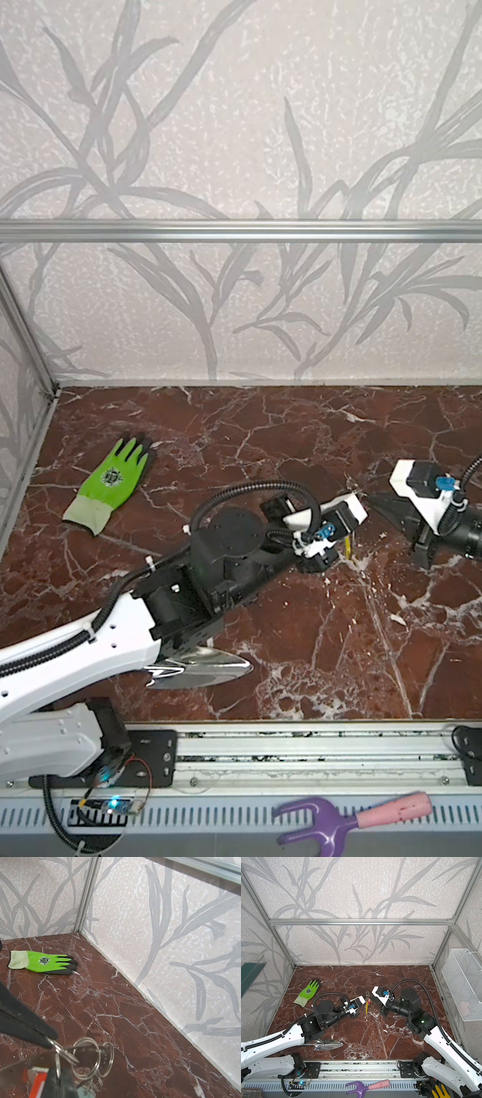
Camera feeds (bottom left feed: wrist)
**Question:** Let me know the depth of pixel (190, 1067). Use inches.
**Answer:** Pixel (190, 1067) sits about 22.6 inches away.

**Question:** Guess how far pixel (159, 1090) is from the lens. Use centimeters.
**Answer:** 48.6 centimeters.

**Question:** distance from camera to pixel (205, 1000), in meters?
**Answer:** 0.640 meters, roughly.

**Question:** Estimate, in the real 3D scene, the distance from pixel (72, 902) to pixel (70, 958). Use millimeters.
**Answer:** Straight line: 307 millimeters.

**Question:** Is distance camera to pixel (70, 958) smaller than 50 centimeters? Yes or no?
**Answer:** no

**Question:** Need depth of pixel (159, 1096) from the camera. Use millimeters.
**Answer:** Roughly 477 millimeters.

